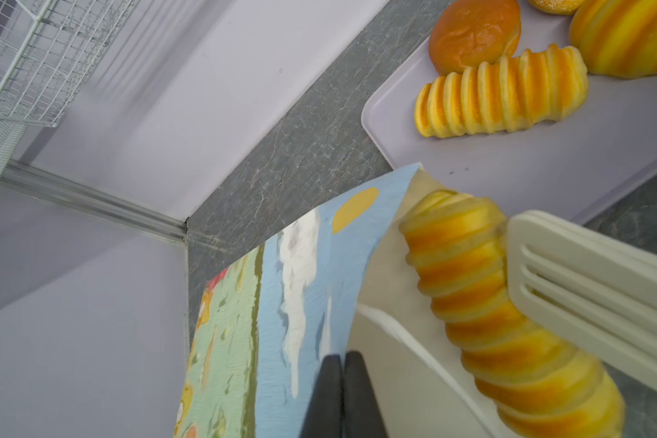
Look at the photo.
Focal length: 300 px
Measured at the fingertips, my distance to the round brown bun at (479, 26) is 33.0 centimetres.
